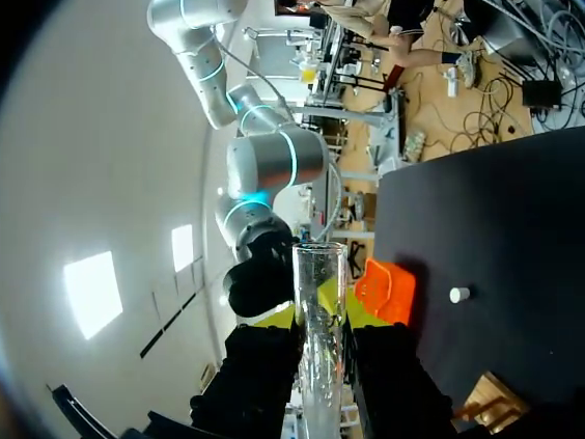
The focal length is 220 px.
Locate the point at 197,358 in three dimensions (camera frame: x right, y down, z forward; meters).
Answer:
(-1.700, 2.328, 2.969)

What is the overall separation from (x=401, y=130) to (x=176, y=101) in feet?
8.996

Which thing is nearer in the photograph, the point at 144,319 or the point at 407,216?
the point at 407,216

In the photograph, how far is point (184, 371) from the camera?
242.5 centimetres

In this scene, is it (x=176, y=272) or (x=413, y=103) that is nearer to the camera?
(x=413, y=103)

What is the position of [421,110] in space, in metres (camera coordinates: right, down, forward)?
(1.060, -0.941, 1.465)

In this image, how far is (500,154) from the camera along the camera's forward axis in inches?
7.03

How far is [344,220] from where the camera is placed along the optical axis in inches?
150.29

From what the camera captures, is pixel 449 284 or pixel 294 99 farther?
pixel 294 99

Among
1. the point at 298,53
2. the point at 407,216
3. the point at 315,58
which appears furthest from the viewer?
the point at 298,53

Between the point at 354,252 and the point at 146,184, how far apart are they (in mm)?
2868

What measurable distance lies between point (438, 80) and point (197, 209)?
3.687 meters

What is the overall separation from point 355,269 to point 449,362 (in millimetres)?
2971

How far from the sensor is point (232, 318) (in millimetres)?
5163

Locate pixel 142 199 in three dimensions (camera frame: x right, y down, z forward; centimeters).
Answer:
(-164.1, -21.8, 199.0)

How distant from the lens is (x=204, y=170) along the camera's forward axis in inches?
141.94

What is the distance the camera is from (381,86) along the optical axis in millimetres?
2250

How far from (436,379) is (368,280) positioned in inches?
11.63

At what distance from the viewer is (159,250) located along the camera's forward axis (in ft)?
7.714

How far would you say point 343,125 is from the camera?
4.398 metres

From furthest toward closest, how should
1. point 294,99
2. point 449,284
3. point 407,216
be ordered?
point 294,99 → point 407,216 → point 449,284

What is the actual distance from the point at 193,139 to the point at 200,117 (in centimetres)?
43.6

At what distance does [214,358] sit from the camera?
3685 mm
